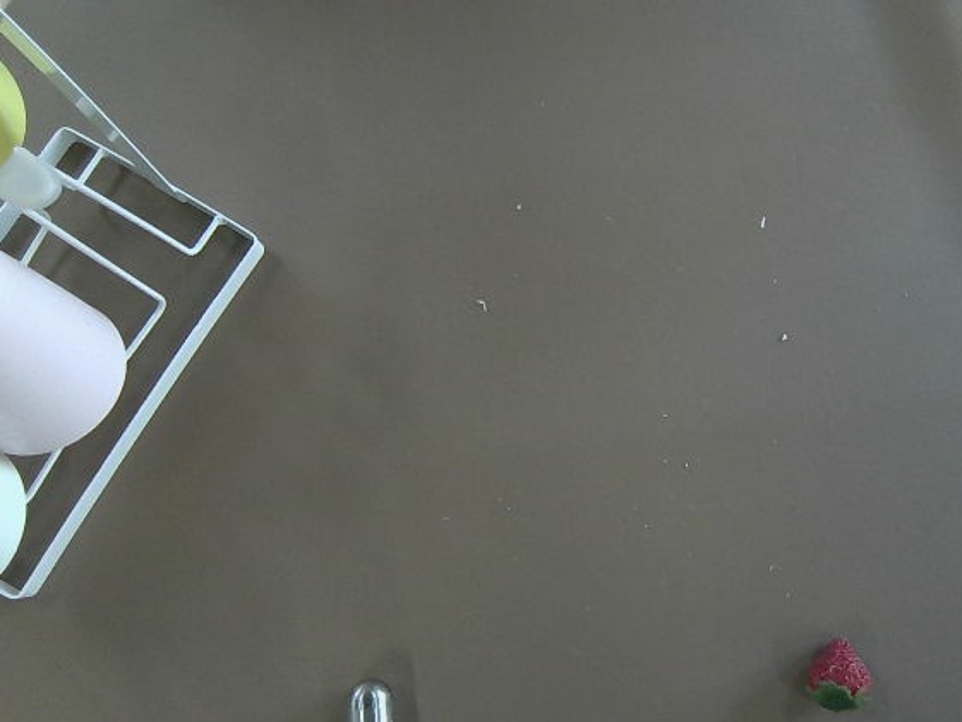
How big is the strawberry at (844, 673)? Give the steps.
Real size ≈ 3.2 cm
Opposite edges: (817, 701), (860, 658)
Apparent size = √((860 - 817)² + (701 - 658)²) = 61 px
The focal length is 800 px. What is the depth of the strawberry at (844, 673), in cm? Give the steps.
Distance = focal length · real size / apparent size = 800 · 3.2 / 61 = 42.0 cm
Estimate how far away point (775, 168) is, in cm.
48.4
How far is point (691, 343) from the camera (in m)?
0.46
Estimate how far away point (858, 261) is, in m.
0.48
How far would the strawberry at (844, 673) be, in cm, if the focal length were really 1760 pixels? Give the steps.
Distance = focal length · real size / apparent size = 1760 · 3.2 / 61 = 92.3 cm
